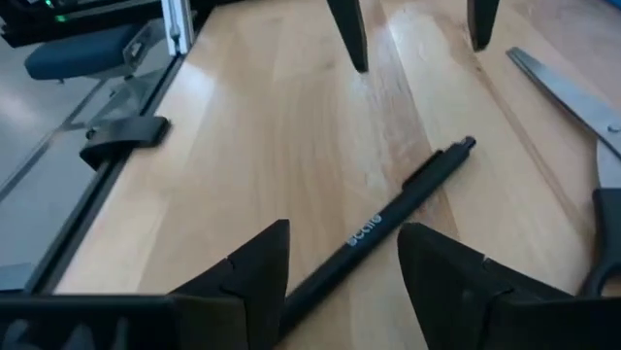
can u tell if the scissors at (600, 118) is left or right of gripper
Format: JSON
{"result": "right"}
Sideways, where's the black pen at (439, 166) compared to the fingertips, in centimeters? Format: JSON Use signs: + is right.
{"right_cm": 5}
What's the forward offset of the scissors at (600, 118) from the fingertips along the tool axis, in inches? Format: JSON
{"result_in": 2}
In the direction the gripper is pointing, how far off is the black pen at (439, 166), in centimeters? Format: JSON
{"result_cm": 4}
